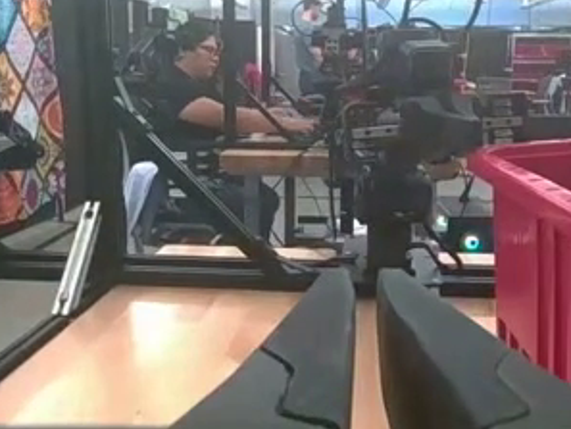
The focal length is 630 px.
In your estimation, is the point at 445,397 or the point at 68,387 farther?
the point at 68,387

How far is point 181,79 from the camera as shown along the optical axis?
2309 mm

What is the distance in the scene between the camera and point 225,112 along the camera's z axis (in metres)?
2.26

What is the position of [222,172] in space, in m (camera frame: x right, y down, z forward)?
(-0.211, -0.144, 2.122)

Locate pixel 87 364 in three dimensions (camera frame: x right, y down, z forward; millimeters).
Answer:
(-186, 141, 601)

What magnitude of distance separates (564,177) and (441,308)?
1.676 feet

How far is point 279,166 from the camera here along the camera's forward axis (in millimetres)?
2063

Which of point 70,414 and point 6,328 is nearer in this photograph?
point 70,414

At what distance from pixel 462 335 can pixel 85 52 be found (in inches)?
29.87

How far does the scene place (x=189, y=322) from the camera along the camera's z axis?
2.274ft

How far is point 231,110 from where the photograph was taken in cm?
224.9

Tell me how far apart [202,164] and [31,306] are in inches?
59.69

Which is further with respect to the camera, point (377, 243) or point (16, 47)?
point (16, 47)

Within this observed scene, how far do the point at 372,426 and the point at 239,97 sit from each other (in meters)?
1.94

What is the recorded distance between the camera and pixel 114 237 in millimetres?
804

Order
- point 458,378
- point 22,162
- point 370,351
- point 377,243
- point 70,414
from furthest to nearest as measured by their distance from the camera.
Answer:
point 22,162 → point 377,243 → point 370,351 → point 70,414 → point 458,378

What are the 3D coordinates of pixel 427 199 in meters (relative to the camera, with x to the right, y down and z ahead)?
(0.168, -0.019, 0.730)

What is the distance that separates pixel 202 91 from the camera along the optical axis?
2393 mm

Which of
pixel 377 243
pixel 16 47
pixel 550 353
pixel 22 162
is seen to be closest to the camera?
pixel 550 353

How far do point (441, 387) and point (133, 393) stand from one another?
0.51 metres

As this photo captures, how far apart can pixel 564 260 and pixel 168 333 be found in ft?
1.42

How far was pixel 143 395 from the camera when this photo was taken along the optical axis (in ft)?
1.77

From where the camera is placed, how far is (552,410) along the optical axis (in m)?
0.06
